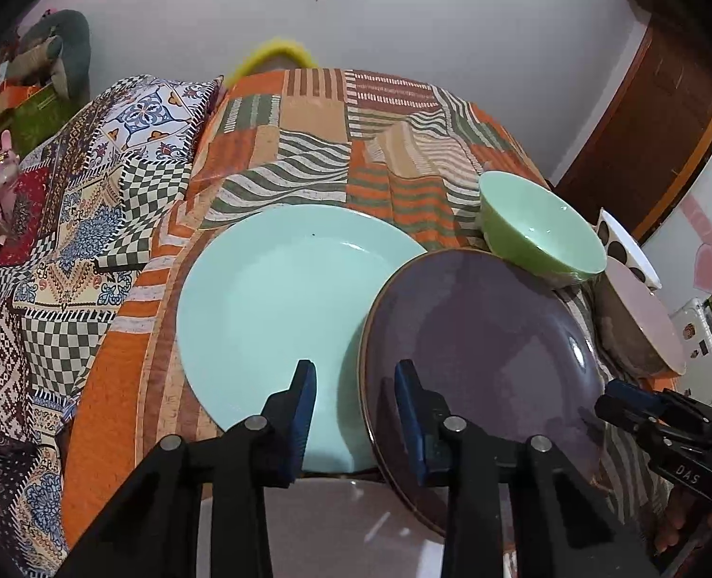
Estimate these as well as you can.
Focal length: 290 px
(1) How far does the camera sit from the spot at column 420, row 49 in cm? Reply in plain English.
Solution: Close to 98.9 centimeters.
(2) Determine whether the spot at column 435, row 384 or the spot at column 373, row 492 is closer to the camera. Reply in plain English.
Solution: Looks like the spot at column 373, row 492.
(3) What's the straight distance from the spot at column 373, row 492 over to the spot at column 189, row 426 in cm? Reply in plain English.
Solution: ~10.0 centimeters
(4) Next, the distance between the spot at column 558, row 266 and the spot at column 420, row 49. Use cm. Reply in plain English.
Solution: About 137.2 centimeters apart.
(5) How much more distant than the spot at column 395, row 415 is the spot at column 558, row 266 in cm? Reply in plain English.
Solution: The spot at column 558, row 266 is 6.1 centimeters farther back.
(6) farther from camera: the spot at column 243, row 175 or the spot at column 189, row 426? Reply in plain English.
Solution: The farther one is the spot at column 243, row 175.
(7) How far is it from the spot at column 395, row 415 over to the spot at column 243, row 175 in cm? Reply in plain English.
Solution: Roughly 25.0 centimeters.
